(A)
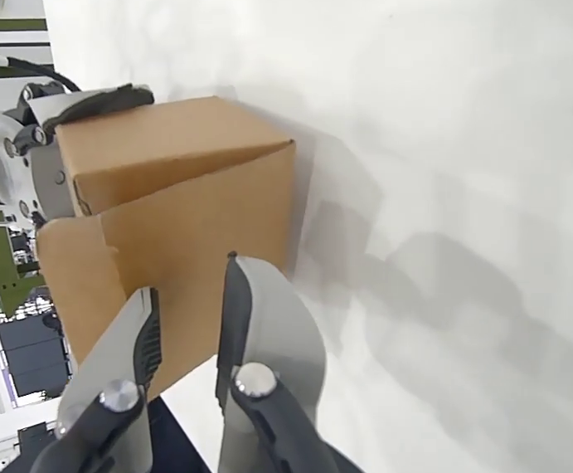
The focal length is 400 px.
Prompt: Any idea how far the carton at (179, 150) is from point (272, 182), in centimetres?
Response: 3.8 cm

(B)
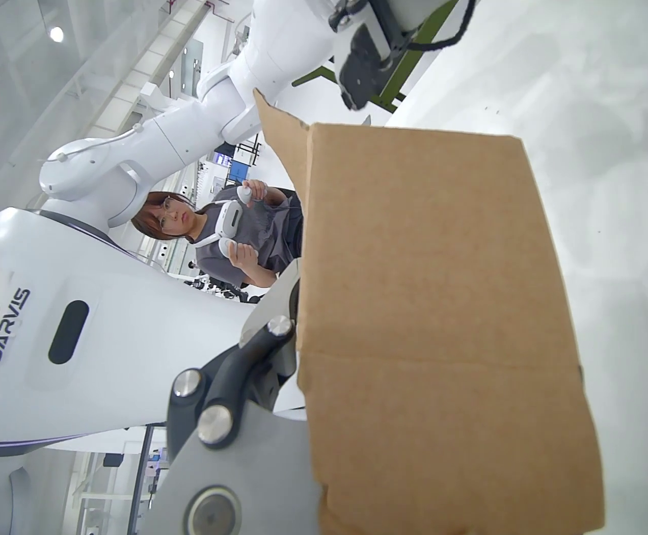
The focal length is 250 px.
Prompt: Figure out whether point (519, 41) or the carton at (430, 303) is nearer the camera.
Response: the carton at (430, 303)

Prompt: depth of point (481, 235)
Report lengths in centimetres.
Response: 6.7 cm

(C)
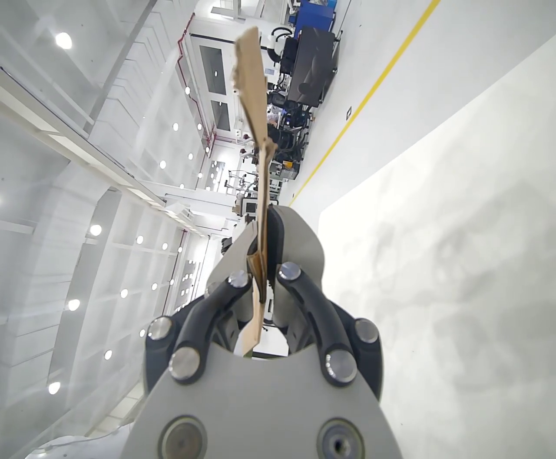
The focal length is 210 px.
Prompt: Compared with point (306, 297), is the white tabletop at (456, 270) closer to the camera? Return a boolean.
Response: false

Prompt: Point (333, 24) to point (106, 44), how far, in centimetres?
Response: 414.5 cm

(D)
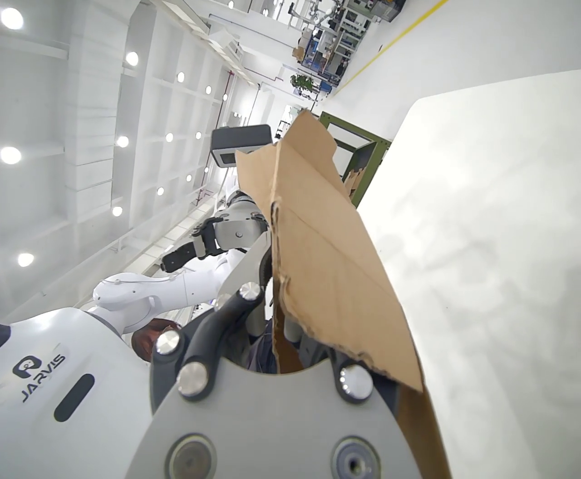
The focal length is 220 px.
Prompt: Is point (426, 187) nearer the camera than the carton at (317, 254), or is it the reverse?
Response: the carton at (317, 254)

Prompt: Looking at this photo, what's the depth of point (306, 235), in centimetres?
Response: 8.1 cm

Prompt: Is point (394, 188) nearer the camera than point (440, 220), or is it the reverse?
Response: point (440, 220)

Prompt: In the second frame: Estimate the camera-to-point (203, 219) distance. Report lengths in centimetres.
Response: 92.2 cm

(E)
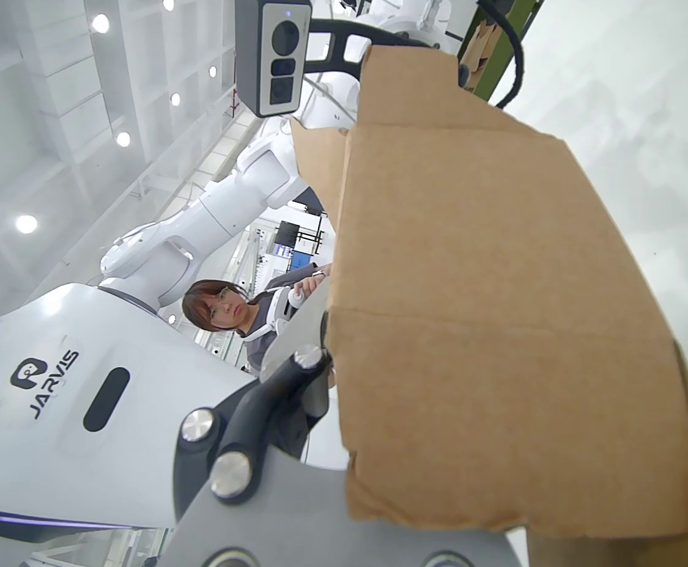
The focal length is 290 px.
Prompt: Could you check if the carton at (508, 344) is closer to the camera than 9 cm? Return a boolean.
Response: true

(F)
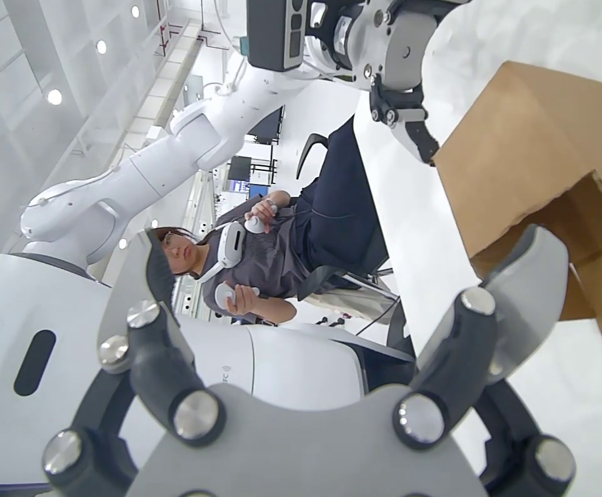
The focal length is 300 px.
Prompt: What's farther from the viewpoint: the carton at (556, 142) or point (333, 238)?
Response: point (333, 238)

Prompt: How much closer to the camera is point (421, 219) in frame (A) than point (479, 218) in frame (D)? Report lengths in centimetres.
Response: 12.9 cm

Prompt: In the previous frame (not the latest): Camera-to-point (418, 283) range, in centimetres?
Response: 6.1 cm

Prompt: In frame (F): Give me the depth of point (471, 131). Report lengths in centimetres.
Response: 16.3 cm

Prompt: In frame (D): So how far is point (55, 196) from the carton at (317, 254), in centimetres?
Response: 554.6 cm

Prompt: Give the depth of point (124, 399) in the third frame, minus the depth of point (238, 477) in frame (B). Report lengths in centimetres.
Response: 475.9 cm

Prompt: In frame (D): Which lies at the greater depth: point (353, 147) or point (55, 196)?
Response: point (55, 196)

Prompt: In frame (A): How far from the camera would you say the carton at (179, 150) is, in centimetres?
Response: 14.2 cm

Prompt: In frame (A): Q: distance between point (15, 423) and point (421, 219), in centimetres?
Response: 650.0 cm

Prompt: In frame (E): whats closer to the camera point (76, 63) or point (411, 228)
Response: point (411, 228)

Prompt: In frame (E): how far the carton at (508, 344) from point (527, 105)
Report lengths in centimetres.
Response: 47.3 cm

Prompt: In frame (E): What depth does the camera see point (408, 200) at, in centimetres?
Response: 7.1 cm

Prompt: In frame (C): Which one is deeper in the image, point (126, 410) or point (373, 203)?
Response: point (126, 410)

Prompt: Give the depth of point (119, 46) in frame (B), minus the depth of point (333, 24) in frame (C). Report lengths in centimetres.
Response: 70.6 cm

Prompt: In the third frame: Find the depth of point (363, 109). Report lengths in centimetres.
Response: 179.6 cm

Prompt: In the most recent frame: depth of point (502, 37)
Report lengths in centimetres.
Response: 21.9 cm

